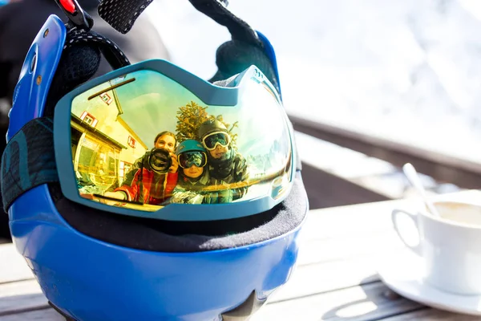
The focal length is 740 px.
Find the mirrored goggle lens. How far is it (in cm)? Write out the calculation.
Position in the image: (166, 123)
Edge pixels: (71, 140), (291, 148)
Size in the image = √((291 − 71)² + (148 − 140)²) = 220 px
Real size ≈ 14.4 cm
Depth = focal length × real size ÷ size in the image = 740 × 14.4 ÷ 220 = 48.4 cm
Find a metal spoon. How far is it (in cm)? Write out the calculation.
Position in the image: (418, 186)
Edge pixels: (405, 164), (438, 217)
Size in the image = √((438 − 405)² + (217 − 164)²) = 62 px
Real size ≈ 5.9 cm
Depth = focal length × real size ÷ size in the image = 740 × 5.9 ÷ 62 = 70.4 cm
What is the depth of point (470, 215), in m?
0.681
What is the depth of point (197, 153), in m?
0.485
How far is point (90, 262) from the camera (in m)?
0.485
